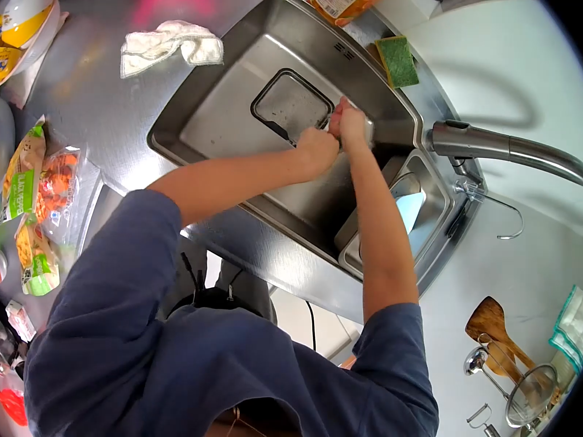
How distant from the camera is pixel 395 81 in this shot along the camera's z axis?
36.5cm

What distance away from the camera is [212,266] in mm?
694

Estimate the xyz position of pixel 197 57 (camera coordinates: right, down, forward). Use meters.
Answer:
(-0.149, -0.271, 0.280)

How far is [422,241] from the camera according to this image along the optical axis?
0.574 metres

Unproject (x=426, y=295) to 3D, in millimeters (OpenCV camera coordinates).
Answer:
(395, 217, 536)

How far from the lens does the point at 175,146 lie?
0.463 m

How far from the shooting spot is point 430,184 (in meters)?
0.614

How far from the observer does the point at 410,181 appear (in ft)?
1.717

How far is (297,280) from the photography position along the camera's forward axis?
48.0cm

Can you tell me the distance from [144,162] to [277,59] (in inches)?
16.93

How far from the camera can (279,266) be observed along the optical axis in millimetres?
463

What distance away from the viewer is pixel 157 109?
0.298m

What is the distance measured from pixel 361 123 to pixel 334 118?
0.061 meters

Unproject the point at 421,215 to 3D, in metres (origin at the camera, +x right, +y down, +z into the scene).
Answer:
(0.412, -0.008, 0.626)

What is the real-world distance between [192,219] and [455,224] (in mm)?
719
